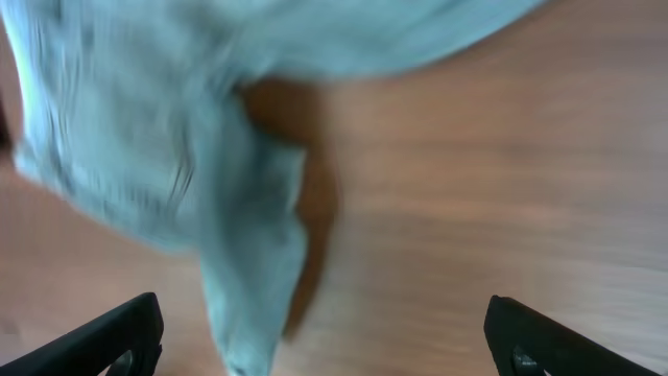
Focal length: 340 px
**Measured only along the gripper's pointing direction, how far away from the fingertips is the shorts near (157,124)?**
22.0 centimeters

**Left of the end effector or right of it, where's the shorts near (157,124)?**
left

